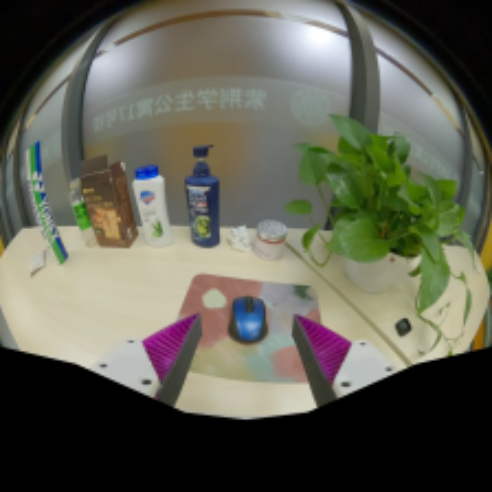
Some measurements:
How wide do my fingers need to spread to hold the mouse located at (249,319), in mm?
51 mm.
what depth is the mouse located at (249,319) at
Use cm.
28.1 cm.
